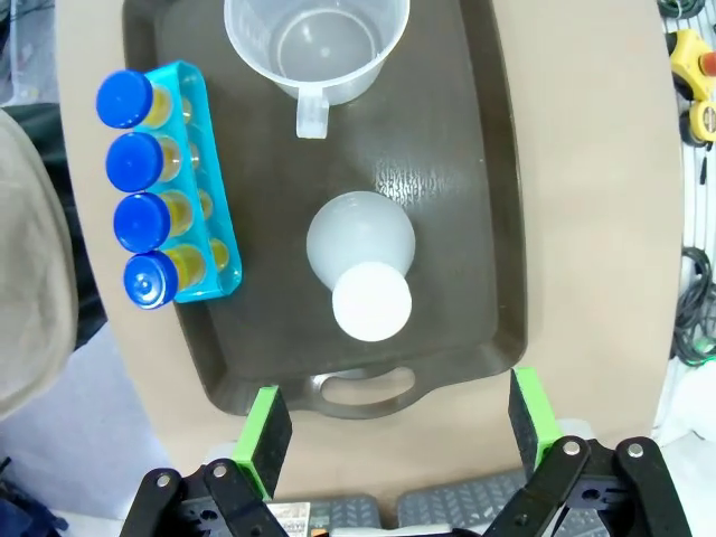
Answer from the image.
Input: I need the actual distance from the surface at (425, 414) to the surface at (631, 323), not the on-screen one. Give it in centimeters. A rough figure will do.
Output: 24 cm
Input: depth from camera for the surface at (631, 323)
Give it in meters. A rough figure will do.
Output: 0.37 m
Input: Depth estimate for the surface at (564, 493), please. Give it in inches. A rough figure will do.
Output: 3 in
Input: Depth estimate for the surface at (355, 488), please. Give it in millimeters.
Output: 411 mm
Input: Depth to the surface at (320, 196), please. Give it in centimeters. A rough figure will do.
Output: 31 cm
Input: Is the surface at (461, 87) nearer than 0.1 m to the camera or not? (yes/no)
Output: No
